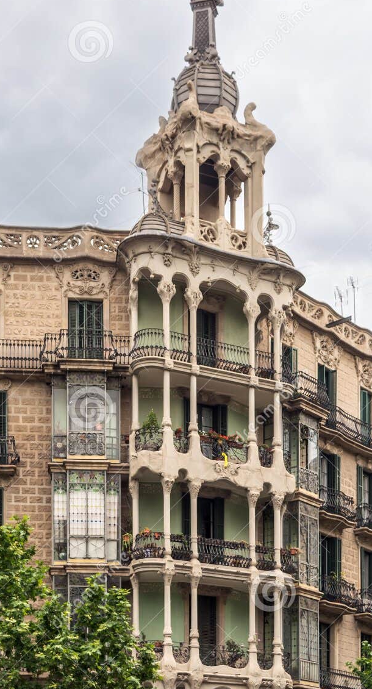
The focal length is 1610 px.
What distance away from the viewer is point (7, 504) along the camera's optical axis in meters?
53.1

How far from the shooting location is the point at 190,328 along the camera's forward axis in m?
54.5

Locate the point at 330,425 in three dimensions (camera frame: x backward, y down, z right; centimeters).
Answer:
(-6107, 306, 547)

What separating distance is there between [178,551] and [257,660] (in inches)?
179

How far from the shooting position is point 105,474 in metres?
52.8

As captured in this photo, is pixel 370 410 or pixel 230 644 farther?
pixel 370 410

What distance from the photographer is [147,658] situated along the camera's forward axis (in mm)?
45855

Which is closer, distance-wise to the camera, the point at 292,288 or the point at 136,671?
the point at 136,671

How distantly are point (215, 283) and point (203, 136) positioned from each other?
5285 millimetres

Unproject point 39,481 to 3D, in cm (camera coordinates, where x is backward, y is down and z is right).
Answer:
(-5337, 456, -484)

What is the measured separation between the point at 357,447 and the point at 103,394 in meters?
13.7

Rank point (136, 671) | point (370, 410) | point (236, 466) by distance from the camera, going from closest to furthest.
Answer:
point (136, 671) → point (236, 466) → point (370, 410)

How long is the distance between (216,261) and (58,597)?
13576 mm

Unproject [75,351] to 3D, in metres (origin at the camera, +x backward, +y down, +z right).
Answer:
(-54.00, 0.24, -3.69)

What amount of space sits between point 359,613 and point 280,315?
41.7 feet

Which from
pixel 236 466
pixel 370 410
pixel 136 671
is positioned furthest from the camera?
pixel 370 410

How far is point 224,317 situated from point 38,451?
8367 millimetres

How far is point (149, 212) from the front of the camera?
5490 centimetres

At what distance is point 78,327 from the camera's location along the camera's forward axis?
2167 inches

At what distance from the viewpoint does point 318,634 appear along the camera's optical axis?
57.6m

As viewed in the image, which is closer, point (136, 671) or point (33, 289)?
point (136, 671)

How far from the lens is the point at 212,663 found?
52.7m

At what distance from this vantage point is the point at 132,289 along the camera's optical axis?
5392 cm
